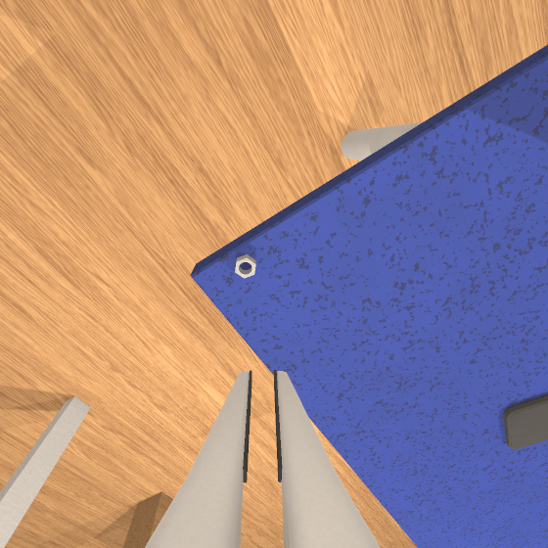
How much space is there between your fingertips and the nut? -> About 0.149 m.
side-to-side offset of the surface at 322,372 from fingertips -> 0.059 m right.
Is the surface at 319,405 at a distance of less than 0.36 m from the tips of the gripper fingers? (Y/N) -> Y.
